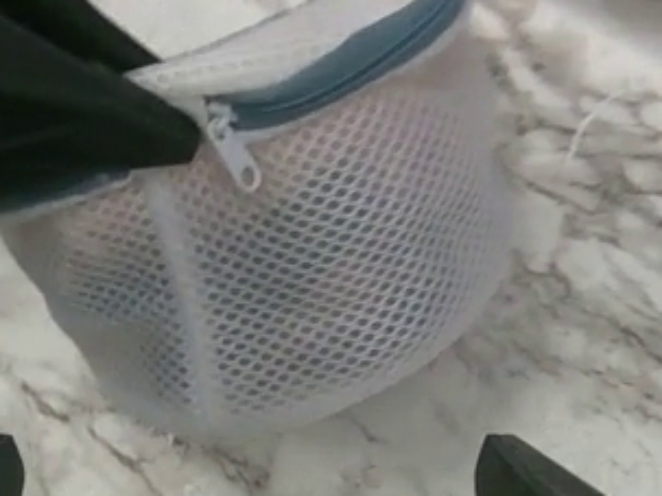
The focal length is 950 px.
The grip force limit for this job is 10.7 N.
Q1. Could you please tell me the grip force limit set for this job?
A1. The grip force limit for this job is 10.7 N.

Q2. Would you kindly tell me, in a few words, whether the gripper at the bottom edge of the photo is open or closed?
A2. It is open

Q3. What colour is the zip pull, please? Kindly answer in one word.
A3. White

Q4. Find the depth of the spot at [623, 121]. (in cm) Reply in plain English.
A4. 38.6 cm, roughly.

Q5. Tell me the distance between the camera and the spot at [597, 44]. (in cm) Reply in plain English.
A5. It's 40.1 cm away.

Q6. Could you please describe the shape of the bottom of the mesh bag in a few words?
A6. Rounded and curved

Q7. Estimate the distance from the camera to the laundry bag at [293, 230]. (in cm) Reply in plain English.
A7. Depth: 26.1 cm.

